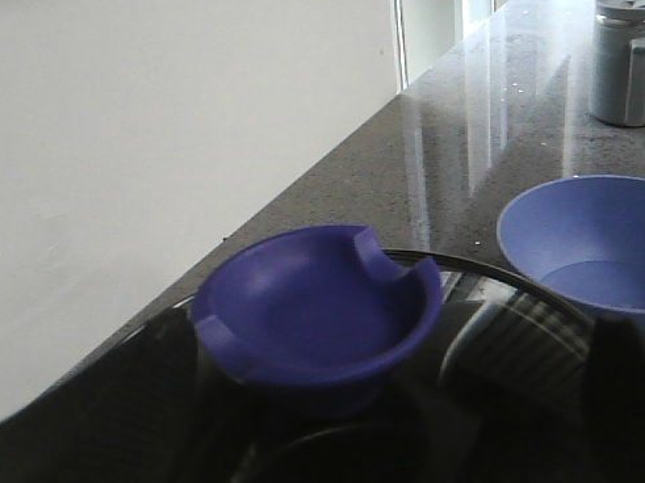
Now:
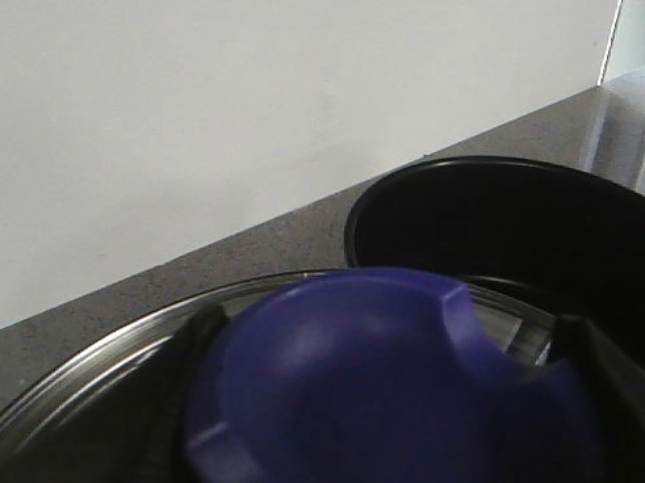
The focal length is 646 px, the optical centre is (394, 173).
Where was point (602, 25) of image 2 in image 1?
[382, 32]
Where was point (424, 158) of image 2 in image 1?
[224, 245]
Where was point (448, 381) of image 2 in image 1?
moved
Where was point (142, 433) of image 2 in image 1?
on the gripper
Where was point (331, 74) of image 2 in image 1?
[46, 191]
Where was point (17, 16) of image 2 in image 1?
out of view
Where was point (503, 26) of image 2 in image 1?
[271, 63]
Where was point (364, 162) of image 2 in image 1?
[142, 279]
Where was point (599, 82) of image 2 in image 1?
[399, 90]
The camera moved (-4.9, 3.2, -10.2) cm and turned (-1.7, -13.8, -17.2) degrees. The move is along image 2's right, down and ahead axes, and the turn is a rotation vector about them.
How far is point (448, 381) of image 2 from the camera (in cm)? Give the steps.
Match in image 1: it moved, so can't triangulate
Estimated depth ≈ 9.7 cm
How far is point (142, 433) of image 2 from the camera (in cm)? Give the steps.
Match in image 1: it moves with the camera, so can't triangulate
Estimated depth ≈ 7.2 cm
